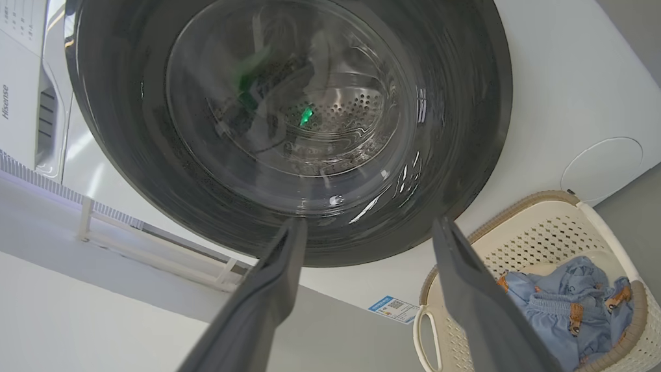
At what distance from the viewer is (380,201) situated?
1.391 feet

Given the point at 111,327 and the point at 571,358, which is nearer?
the point at 571,358

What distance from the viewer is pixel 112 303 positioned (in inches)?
45.18

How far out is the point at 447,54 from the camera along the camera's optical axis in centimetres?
28.3

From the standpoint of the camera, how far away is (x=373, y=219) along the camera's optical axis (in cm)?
43.6

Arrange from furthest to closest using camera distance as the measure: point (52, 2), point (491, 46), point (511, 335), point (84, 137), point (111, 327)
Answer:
point (111, 327)
point (84, 137)
point (52, 2)
point (491, 46)
point (511, 335)

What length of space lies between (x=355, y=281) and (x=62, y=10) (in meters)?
0.532

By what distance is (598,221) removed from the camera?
31.3 centimetres

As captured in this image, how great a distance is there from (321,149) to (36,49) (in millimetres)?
334

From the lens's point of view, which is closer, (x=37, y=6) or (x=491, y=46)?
(x=491, y=46)

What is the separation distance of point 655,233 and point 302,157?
0.484 meters

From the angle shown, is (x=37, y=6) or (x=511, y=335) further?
(x=37, y=6)

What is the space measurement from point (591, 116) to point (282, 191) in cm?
41.5

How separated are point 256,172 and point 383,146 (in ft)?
0.623

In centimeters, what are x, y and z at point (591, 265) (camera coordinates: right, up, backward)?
(35.1, -10.8, -39.8)

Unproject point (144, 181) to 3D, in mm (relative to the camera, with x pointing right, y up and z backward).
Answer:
(-232, 5, -421)

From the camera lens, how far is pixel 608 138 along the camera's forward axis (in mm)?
362

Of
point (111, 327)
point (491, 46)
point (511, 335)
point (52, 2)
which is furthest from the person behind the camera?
point (111, 327)

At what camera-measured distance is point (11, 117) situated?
404 mm

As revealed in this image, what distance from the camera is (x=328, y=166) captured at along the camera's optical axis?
1.551ft

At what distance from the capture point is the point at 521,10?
28.5 cm

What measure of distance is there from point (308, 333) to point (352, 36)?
977 mm

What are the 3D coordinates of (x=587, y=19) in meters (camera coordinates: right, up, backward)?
(0.255, 0.165, -0.283)
